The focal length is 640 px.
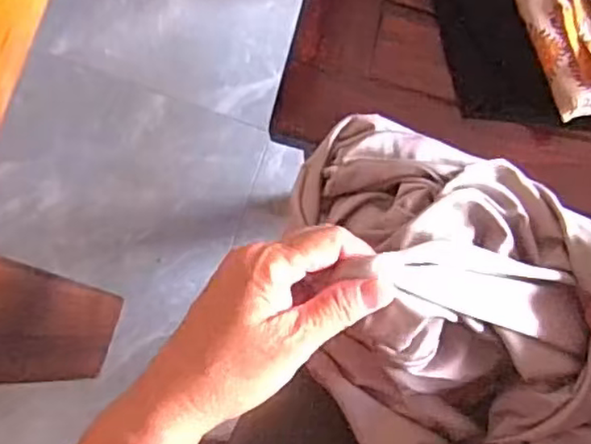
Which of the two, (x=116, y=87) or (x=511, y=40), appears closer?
(x=511, y=40)

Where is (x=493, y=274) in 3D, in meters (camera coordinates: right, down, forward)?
(0.115, 0.029, 0.356)

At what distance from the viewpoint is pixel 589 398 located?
1.174 ft

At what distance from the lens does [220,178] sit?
1099 mm

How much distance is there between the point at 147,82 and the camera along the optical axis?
1.116 m

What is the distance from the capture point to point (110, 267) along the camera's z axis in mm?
1069

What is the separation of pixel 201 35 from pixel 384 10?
1.660 ft

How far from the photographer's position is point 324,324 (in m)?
0.304

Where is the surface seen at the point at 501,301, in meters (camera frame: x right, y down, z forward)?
(0.118, 0.045, 0.350)

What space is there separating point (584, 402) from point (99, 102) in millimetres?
929

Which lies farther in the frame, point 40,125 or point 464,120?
point 40,125

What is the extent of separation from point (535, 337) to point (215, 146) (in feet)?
2.679

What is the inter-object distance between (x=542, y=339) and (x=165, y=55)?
90.1 cm

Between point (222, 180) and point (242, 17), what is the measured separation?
10.55 inches

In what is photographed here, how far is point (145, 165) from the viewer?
1.095 metres

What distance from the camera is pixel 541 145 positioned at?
642mm

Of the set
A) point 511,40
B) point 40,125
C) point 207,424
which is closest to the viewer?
point 207,424

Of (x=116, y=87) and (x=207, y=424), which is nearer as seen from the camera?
(x=207, y=424)

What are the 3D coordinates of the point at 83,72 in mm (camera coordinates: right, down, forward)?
(-311, -218, 1116)

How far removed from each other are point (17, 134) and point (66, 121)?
7.1 cm

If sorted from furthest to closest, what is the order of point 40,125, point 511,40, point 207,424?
point 40,125
point 511,40
point 207,424

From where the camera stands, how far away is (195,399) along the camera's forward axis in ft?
0.940

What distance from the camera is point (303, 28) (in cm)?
68.5
